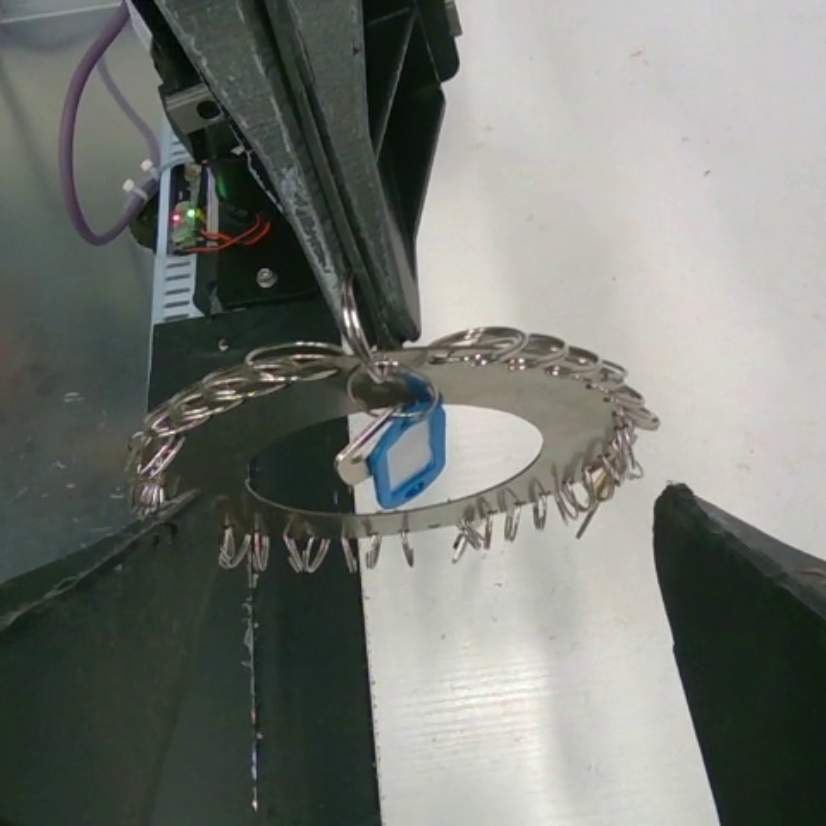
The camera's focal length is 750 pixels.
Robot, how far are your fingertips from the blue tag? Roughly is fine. 3 cm
